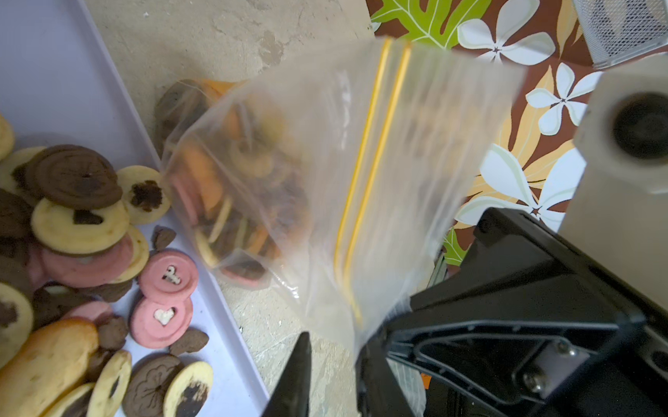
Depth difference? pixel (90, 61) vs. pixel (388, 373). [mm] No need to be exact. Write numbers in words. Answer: Sixty-six millimetres
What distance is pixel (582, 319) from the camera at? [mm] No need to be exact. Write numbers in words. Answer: Ninety millimetres
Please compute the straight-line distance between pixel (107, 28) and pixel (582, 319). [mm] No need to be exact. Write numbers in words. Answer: Two hundred sixty-four millimetres
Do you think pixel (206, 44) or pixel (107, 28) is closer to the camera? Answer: Pixel (107, 28)
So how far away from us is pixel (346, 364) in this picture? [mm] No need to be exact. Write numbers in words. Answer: Two hundred eighty-eight millimetres
